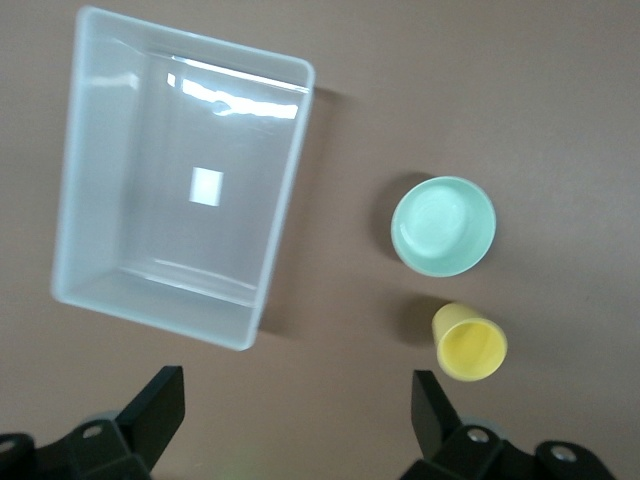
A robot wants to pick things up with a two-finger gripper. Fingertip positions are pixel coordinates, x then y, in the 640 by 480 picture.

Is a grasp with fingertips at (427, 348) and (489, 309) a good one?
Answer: Yes

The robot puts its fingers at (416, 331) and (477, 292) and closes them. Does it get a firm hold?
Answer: No

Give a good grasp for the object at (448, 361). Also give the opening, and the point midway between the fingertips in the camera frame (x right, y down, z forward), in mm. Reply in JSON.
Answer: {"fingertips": [[430, 349], [491, 314]], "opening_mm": 90, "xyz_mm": [179, 114, 501]}

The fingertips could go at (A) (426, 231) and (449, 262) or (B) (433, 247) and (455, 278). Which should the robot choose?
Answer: B

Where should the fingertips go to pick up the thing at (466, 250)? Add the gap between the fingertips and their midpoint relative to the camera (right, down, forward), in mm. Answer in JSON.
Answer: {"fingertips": [[458, 227], [472, 268]], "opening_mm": 58, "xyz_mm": [182, 5, 492]}

